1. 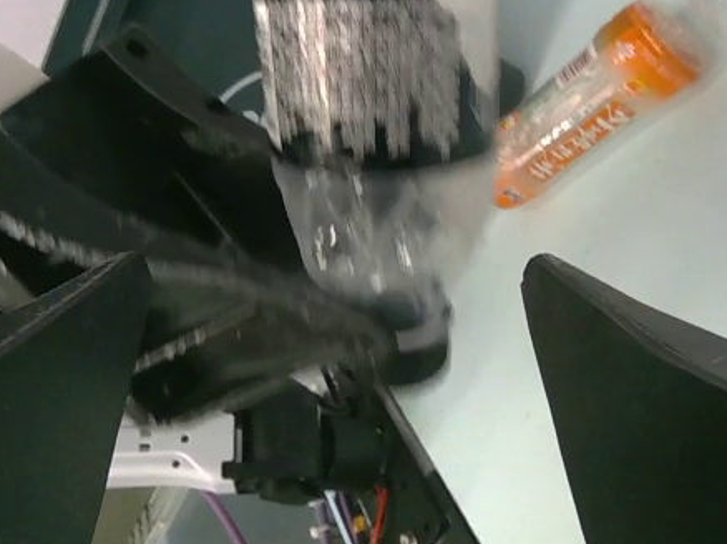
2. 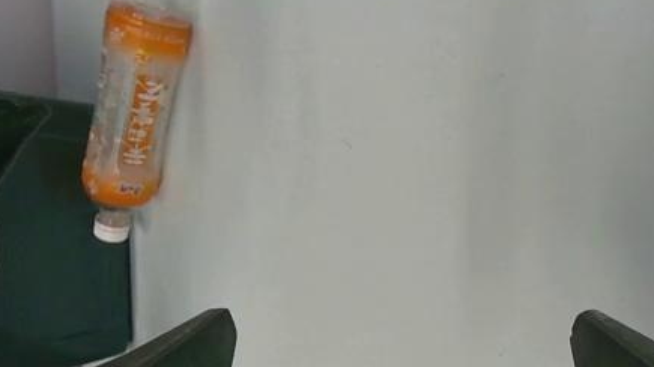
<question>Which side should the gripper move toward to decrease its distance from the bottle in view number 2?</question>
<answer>left</answer>
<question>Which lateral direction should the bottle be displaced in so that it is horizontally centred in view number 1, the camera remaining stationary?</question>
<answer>left</answer>
